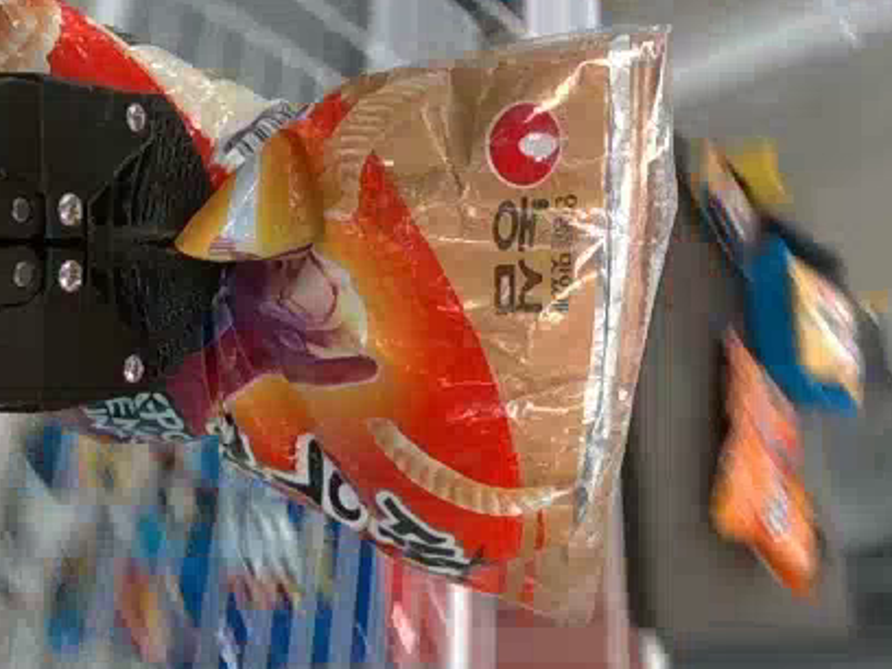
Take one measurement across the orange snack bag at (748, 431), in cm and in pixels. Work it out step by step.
True span ≈ 34.7 cm
Endpoints: (732, 332), (772, 574)
Span in the image = √((772 - 732)² + (574 - 332)²) = 245 px
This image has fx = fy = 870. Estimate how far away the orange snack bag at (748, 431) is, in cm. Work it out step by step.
Depth = focal length × true span / span in the image = 870 × 34.7 / 245 = 123.2 cm
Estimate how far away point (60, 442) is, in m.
0.463
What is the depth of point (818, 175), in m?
1.719
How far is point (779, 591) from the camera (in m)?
1.214
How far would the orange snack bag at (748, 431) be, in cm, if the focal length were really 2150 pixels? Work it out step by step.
Depth = focal length × true span / span in the image = 2150 × 34.7 / 245 = 304.5 cm
